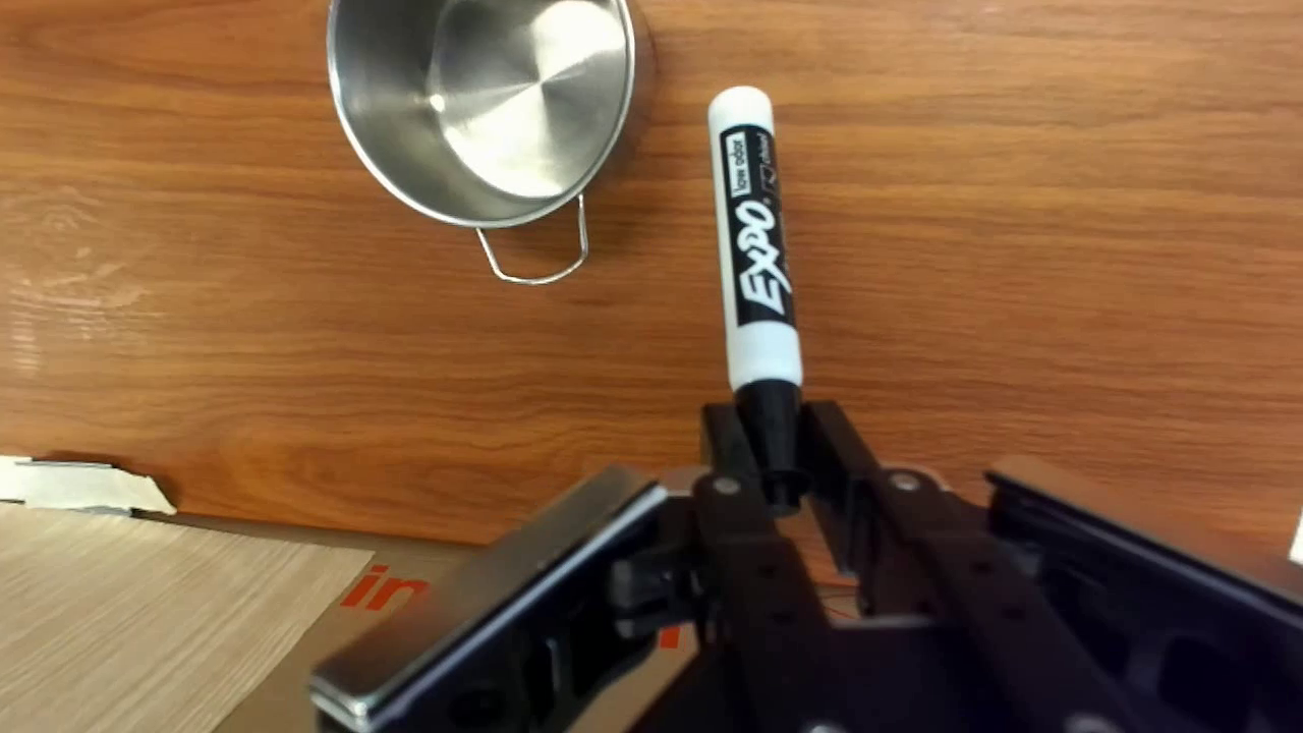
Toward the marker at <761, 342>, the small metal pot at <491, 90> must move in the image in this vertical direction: down.
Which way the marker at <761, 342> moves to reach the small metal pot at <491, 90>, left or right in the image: left.
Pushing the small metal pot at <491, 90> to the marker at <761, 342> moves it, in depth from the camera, closer
